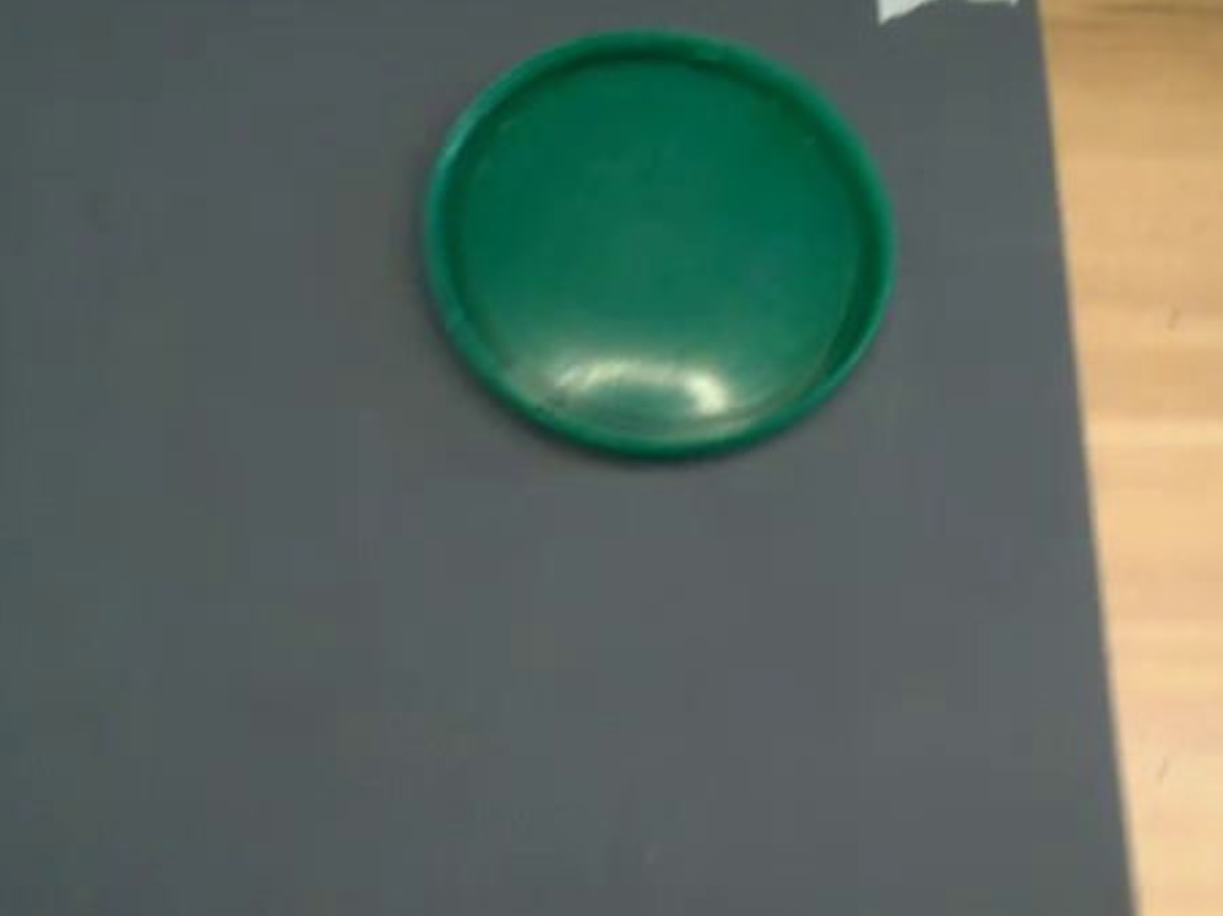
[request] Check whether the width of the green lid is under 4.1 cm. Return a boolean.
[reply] false
